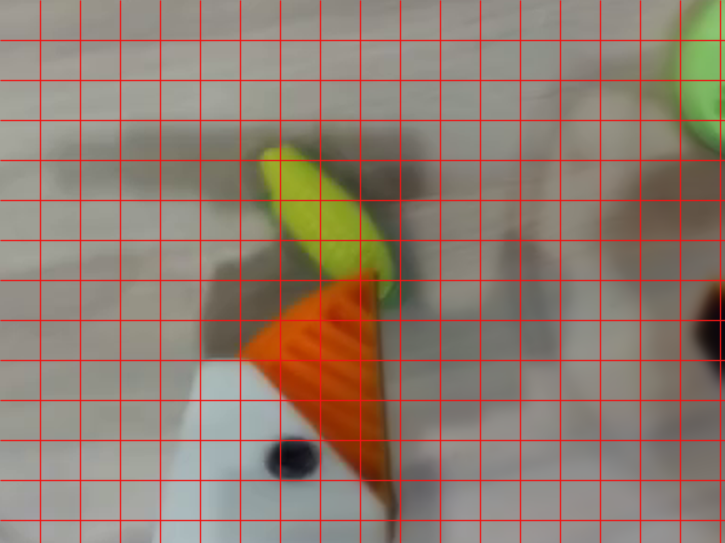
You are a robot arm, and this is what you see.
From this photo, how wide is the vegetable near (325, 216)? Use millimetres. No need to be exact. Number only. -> 34
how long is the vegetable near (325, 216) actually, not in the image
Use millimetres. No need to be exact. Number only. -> 90
